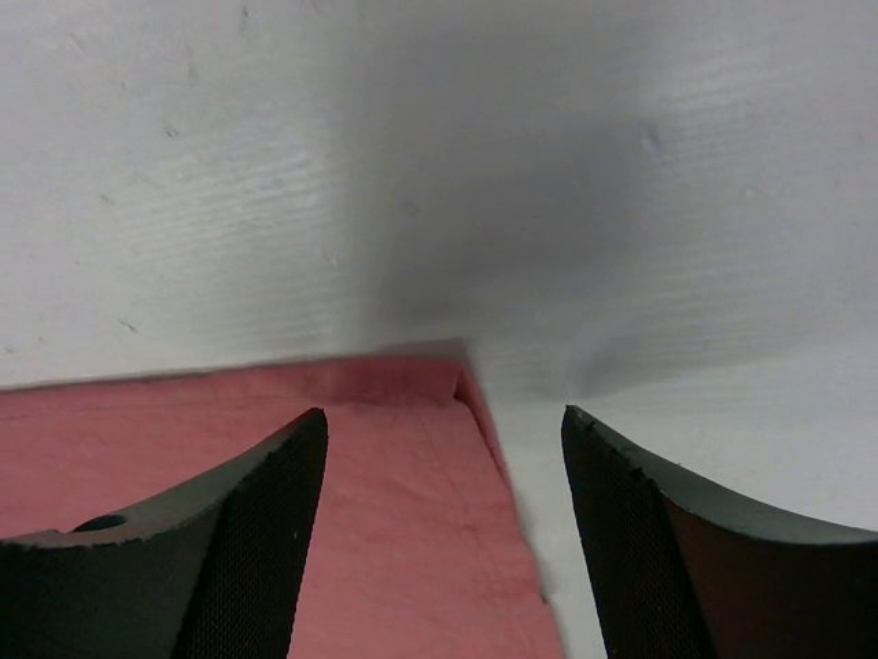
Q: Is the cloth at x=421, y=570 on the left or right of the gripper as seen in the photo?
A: left
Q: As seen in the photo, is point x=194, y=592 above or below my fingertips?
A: below
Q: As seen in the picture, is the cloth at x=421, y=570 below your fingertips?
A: yes
